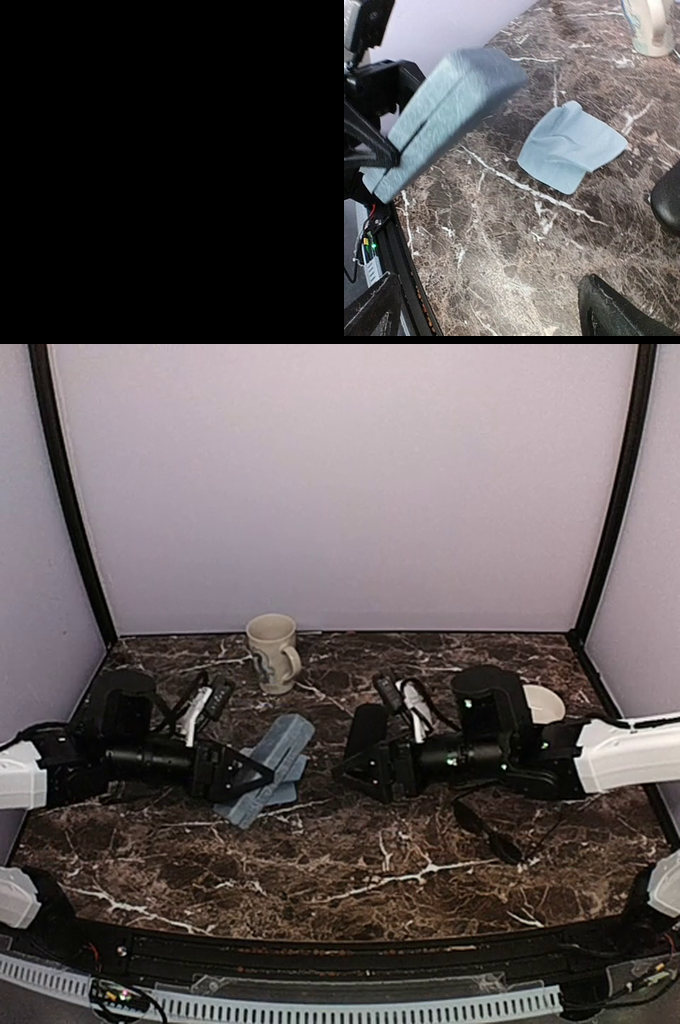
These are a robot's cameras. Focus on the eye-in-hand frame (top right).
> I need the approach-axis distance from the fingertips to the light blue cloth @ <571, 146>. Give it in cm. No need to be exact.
21 centimetres
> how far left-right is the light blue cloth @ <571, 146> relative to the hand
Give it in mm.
Right: 101 millimetres
